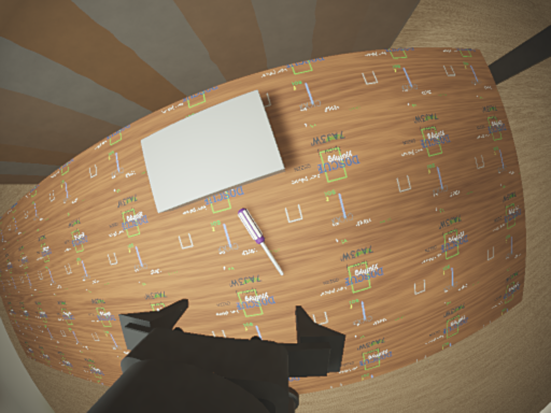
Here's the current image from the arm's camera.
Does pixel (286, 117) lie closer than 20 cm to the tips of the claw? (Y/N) N.
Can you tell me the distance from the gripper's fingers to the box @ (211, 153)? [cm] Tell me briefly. Straight-line range from the fingertips to the box @ (211, 153): 23.6 cm.
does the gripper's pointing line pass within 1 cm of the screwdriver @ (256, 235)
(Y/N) N.
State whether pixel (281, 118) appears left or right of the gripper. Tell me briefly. With respect to the fingers, pixel (281, 118) is located on the right.
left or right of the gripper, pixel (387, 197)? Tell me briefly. Aligning the TCP with pixel (387, 197) requires a shift to the right.
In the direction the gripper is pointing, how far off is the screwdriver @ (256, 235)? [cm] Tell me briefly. To be level with the screwdriver @ (256, 235), the gripper must still advance 21.1 cm.
